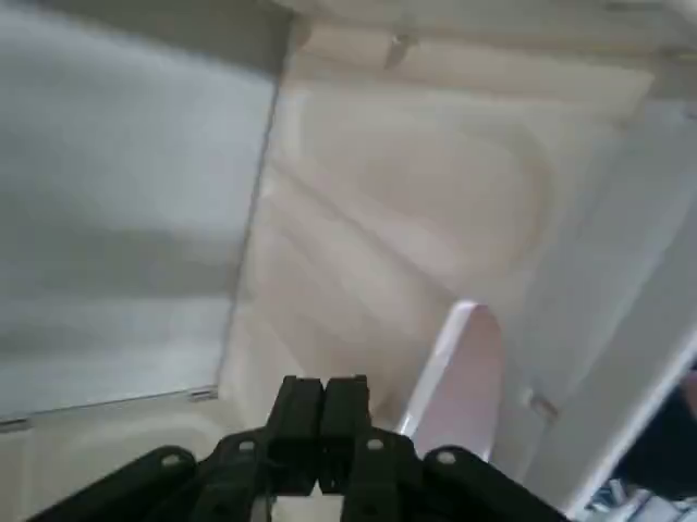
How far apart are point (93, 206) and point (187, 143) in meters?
0.06

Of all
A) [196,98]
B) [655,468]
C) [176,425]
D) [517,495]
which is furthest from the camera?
[655,468]

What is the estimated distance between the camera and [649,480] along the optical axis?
0.75 m

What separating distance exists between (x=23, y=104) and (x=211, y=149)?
7.9 cm

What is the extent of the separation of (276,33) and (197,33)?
0.128 feet

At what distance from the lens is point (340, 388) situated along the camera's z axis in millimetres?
127

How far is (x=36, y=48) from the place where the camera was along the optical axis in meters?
0.17

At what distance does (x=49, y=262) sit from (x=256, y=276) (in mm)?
103

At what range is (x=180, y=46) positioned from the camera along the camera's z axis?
7.47 inches

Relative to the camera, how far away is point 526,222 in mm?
124

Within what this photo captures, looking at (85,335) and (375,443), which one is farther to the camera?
(85,335)

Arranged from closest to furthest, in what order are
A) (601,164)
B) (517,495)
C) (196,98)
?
1. (517,495)
2. (601,164)
3. (196,98)

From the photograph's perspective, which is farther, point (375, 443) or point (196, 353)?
point (196, 353)

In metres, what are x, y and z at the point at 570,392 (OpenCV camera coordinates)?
(0.057, 0.033, 0.110)

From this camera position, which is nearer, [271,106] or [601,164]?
[601,164]

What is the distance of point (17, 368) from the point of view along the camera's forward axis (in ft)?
0.73

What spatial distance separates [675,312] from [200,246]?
0.22m

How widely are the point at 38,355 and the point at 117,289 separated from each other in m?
0.05

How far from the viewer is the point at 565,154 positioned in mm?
114

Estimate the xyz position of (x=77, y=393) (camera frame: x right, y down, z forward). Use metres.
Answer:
(-0.163, 0.076, 0.249)

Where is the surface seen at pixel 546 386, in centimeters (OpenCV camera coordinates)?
(5.4, 3.4, 11.6)

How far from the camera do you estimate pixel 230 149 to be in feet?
0.74

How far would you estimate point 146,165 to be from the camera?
0.21 m
